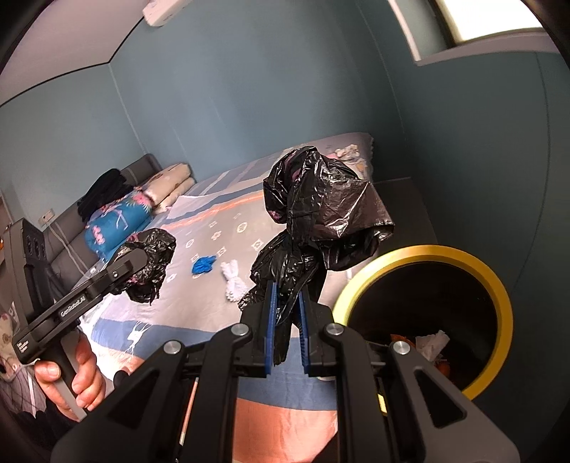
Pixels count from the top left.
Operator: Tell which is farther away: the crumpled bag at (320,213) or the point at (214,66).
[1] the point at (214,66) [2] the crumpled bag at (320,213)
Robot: [1] the point at (214,66)
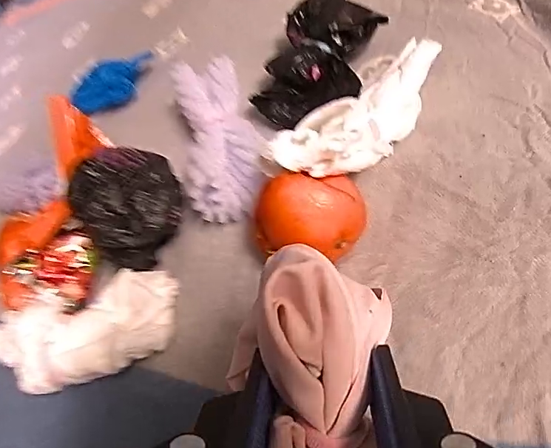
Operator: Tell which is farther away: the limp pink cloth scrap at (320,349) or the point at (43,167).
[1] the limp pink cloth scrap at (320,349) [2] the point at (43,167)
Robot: [2] the point at (43,167)
